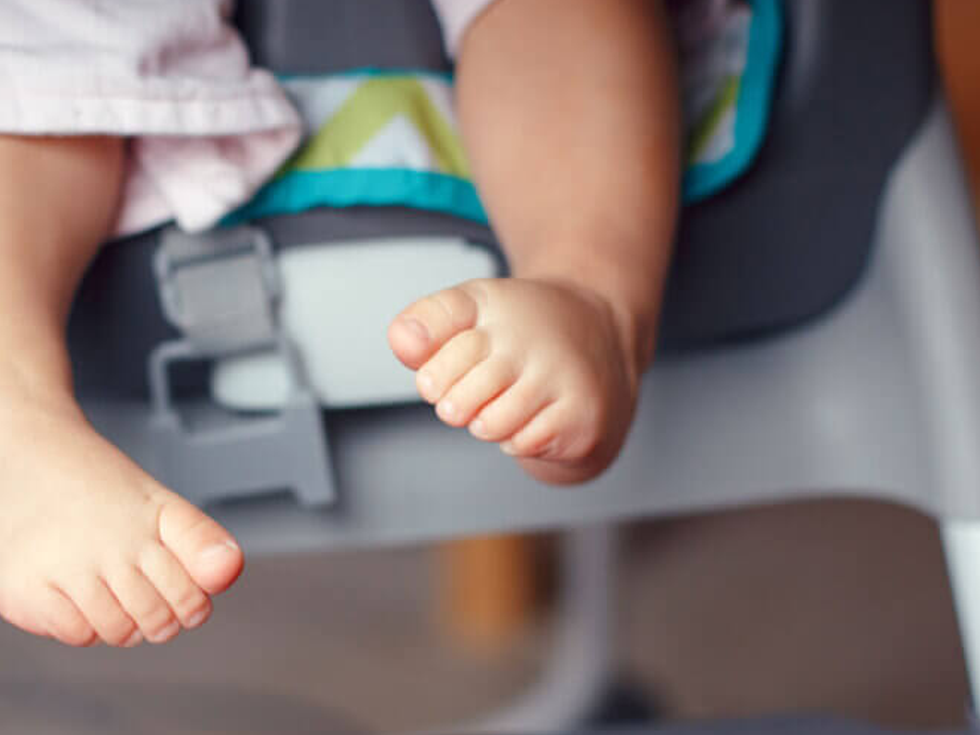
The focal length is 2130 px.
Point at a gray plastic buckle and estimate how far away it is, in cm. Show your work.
Pixel: (228, 328)
Edges: (201, 232), (256, 491)
Size in pixels = √((256 − 201)² + (491 − 232)²) = 265 px
Physical size ≈ 8.3 cm
Depth = focal length × physical size ÷ size in pixels = 2130 × 8.3 ÷ 265 = 66.7 cm
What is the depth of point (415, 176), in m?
0.654
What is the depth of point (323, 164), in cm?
65.8
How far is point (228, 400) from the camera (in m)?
0.673
